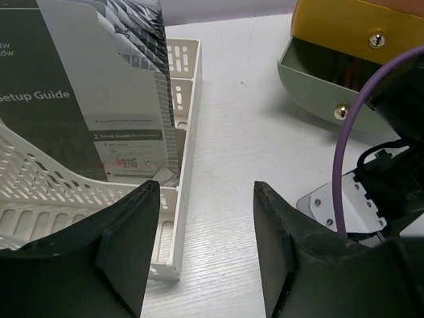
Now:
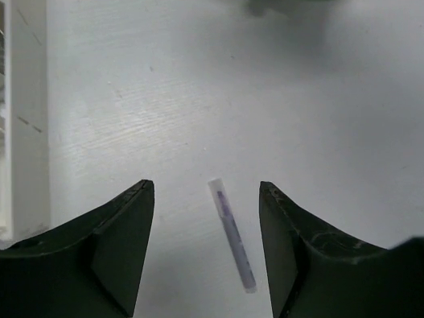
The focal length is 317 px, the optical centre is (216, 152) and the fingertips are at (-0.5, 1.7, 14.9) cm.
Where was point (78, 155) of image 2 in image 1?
[205, 231]
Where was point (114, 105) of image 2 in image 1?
[233, 199]
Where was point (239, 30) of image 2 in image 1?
[325, 153]
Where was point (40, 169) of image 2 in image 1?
[183, 235]
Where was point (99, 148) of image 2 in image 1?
[220, 228]
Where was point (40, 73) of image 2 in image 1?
[190, 173]
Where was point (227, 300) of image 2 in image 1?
out of view
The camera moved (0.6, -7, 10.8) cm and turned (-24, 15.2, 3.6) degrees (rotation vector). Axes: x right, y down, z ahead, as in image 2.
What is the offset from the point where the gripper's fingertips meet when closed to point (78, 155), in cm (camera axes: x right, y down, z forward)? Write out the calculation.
Same point in image 1: (205, 231)
Lens distortion: small
Without the rotation = (205, 231) rotated by (24, -15.2, -3.6) degrees = (119, 99)
Parallax in y = 99 - 155 = -56 px
Pixels from centre = 99 - 152 = -53 px
Depth = (focal length * move down - pixels from centre * move ahead) / parallax = (317 * (-7) - (-53) * 10.8) / (-56) = (-2219 - (-572.4)) / (-56) = -1646.6 / (-56) = 29.4 cm
Right of the camera ~ -13.0 cm
Down from the camera ~ 0.4 cm
Offset = (right, down, depth) - fingertips = (-13.0, 0.4, 29.4) - (-0.5, 1.7, 14.9) = (-12.5, -1.3, 14.5) cm
Between the fingers? no
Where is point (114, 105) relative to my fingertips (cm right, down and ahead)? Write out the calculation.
Same point in image 1: (233, 199)
Lens distortion: small
Without the rotation = (233, 199) rotated by (24, -15.2, -3.6) degrees = (145, 64)
Parallax in y = 64 - 105 = -41 px
Pixels from centre = 64 - 152 = -88 px
Depth = (focal length * move down - pixels from centre * move ahead) / parallax = (317 * (-7) - (-88) * 10.8) / (-41) = (-2219 - (-950.4)) / (-41) = -1268.6 / (-41) = 30.9 cm
Right of the camera = (x - centre x) * depth / focal length = (114 - 216) * 30.9 / 317 = -9.9 cm
Down from the camera = (y - centre y) * depth / focal length = (105 - 152) * 30.9 / 317 = -4.6 cm
Offset = (right, down, depth) - fingertips = (-9.9, -4.6, 30.9) - (-0.5, 1.7, 14.9) = (-9.4, -6.3, 16.0) cm
Between the fingers? no
